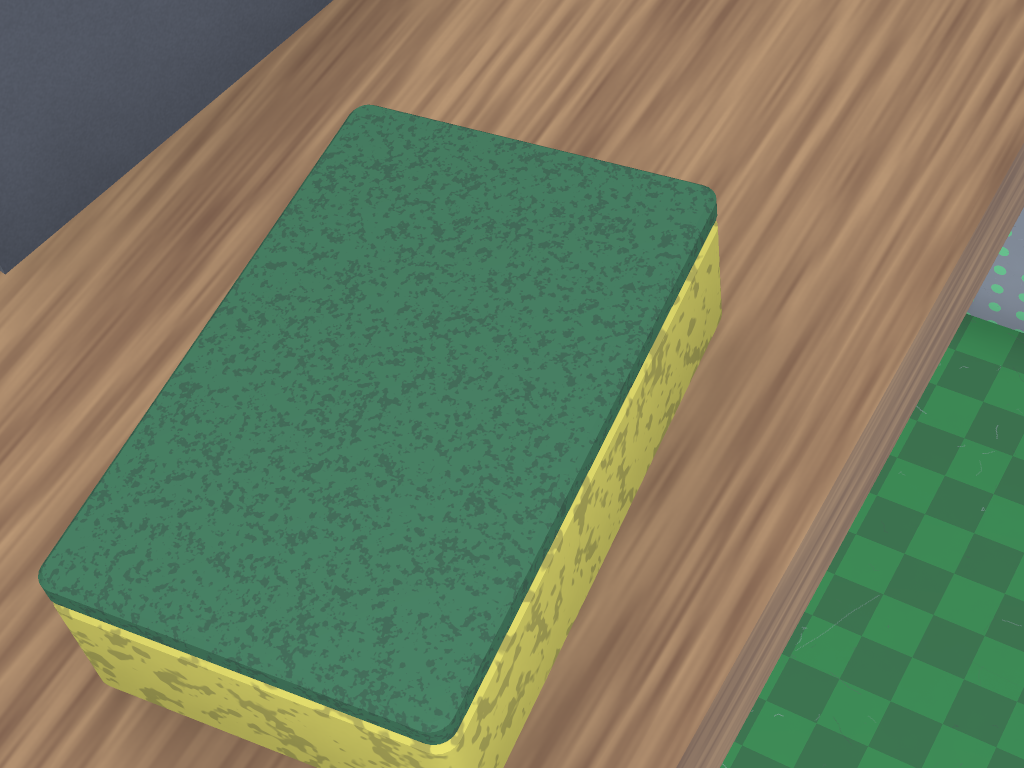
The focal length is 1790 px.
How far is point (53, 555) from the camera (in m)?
0.275
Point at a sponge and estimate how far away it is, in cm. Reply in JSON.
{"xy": [398, 448], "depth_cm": 28.0}
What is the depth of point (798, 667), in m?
1.281
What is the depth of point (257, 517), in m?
0.275
